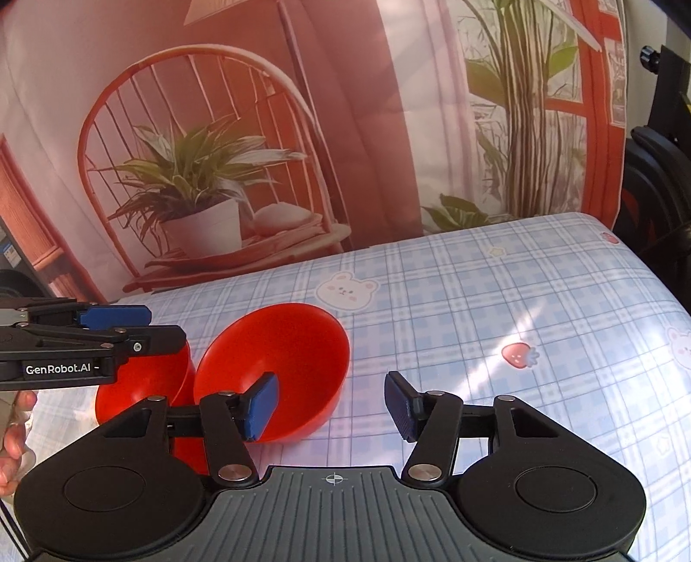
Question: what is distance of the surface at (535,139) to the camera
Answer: Close to 35.0 centimetres.

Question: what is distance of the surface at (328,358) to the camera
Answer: Close to 22.3 centimetres.

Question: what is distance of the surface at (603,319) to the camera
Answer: Close to 20.5 centimetres.

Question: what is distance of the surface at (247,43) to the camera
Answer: Close to 28.5 centimetres.

